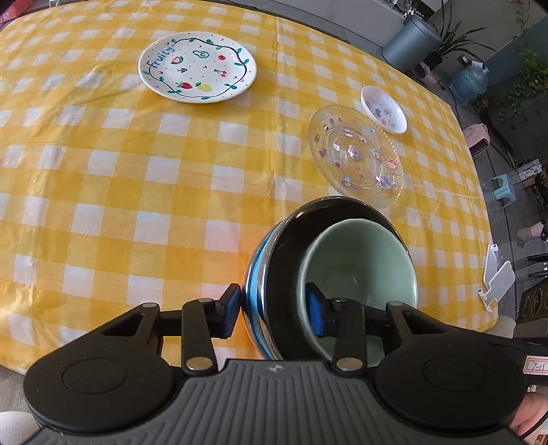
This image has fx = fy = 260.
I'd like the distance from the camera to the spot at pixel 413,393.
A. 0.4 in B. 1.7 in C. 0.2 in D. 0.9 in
B. 1.7 in
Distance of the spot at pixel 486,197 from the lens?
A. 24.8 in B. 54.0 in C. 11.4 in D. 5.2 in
B. 54.0 in
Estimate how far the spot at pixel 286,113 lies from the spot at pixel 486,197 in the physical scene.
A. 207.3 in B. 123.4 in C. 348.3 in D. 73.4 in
D. 73.4 in
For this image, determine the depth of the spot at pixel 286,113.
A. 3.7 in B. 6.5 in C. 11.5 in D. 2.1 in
C. 11.5 in
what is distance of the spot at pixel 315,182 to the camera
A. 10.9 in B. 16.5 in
A. 10.9 in
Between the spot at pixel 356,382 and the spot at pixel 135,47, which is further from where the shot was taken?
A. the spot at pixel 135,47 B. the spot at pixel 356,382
A. the spot at pixel 135,47
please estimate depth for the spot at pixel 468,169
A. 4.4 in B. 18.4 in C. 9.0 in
B. 18.4 in
